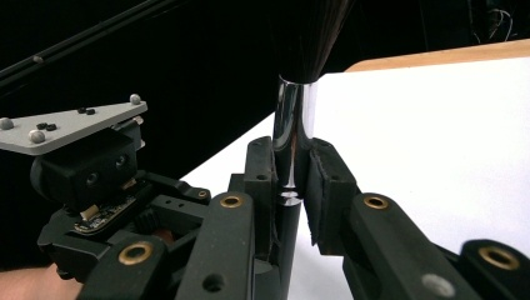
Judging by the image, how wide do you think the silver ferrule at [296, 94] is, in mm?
13
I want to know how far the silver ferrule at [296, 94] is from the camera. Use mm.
79
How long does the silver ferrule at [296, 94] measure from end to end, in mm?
40
